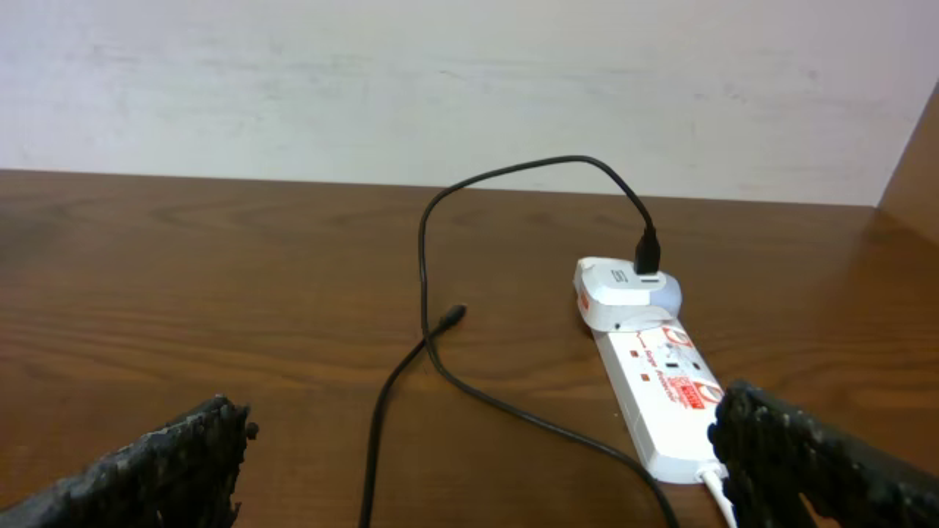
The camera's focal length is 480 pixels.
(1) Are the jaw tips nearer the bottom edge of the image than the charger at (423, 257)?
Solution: Yes.
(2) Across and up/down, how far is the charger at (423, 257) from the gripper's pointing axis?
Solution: 4 centimeters to the left / 12 centimeters down.
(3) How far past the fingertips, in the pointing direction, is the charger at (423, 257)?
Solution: 35 centimeters.
